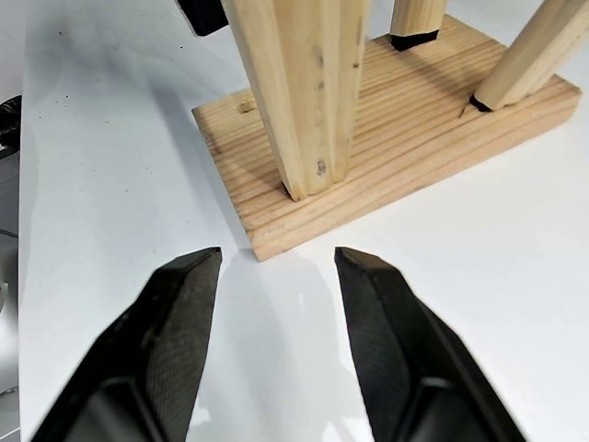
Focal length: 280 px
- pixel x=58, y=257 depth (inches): 7.7
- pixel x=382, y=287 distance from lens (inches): 2.7
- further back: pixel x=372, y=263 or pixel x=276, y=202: pixel x=276, y=202
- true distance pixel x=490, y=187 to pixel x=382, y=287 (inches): 6.0
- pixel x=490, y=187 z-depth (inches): 6.9
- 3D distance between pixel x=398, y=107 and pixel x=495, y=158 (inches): 2.9
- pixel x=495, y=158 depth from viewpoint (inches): 7.2
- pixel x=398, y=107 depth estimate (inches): 7.3
